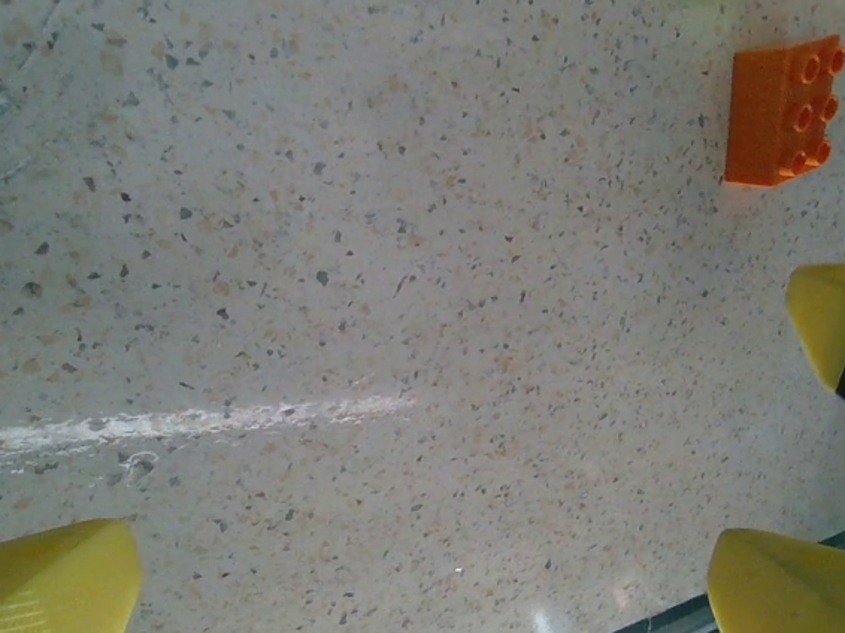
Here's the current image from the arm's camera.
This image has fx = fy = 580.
Tell me how far into the scene the orange lego sits, measured from the camera. Write numbers in words.
eight inches
In the gripper's own frame, what is the left/right and up/down move toward the orange lego? Write numbers in words.
right by five inches, then up by two inches
